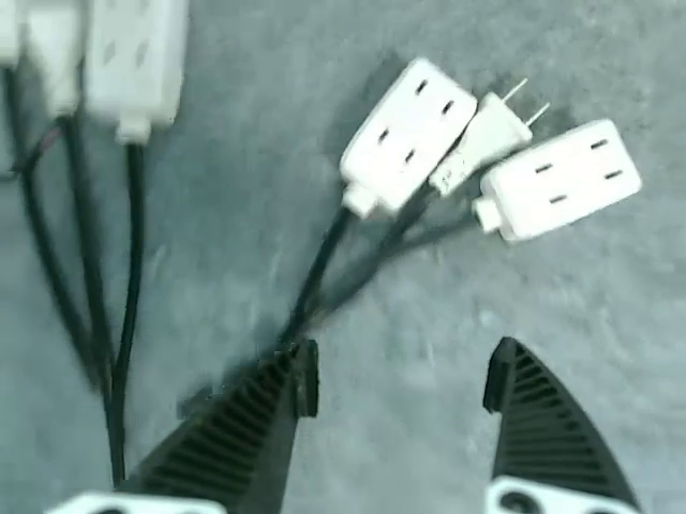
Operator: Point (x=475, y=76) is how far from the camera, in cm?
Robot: 19.3 centimeters.
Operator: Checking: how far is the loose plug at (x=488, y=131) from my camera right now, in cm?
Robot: 18.6 centimeters.
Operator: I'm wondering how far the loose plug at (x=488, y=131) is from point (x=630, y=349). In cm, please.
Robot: 10.2 centimeters.
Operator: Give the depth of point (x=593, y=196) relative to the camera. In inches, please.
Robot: 7.3 inches.
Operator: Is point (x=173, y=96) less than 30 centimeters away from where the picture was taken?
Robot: Yes.
